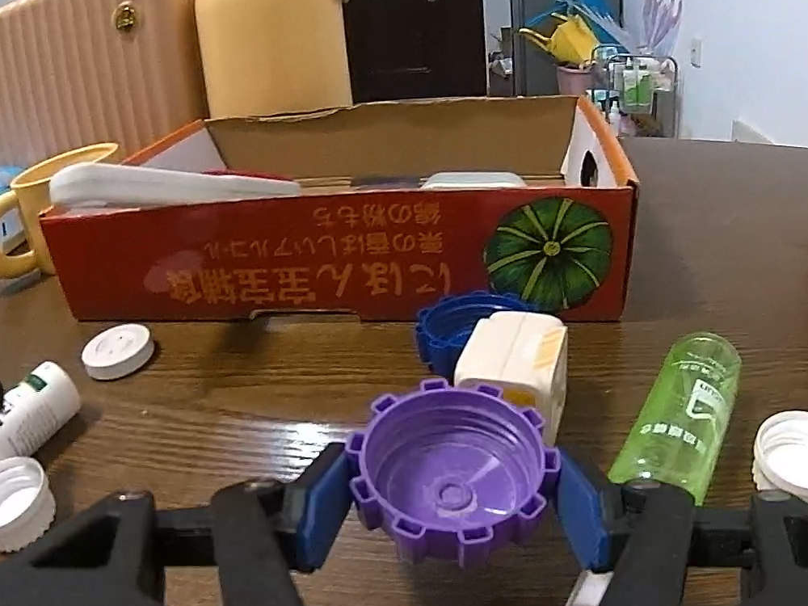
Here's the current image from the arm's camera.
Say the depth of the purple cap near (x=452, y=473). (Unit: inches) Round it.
Roughly 5in from the viewpoint.

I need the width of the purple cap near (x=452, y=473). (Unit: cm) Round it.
Around 4cm across.

